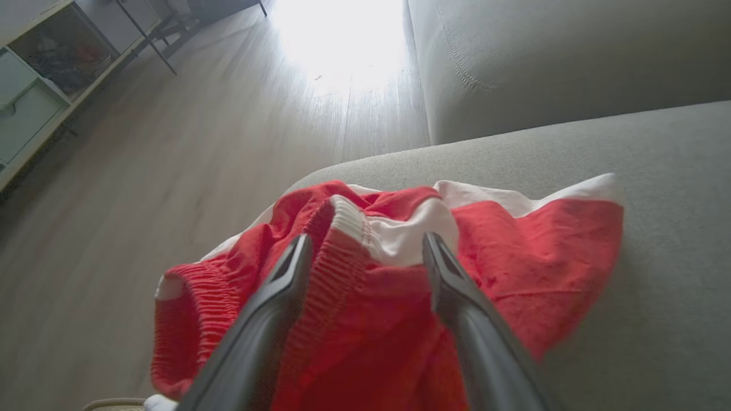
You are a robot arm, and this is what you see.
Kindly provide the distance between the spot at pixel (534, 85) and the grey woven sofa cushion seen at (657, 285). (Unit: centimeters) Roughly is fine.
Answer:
around 29 cm
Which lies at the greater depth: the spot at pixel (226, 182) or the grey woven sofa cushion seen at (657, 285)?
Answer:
the spot at pixel (226, 182)
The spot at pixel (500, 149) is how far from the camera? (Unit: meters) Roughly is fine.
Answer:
around 0.25 m
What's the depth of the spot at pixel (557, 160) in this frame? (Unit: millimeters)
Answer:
around 226 mm
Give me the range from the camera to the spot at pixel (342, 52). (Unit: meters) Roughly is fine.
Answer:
around 1.24 m
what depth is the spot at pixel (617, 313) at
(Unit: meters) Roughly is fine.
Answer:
around 0.16 m
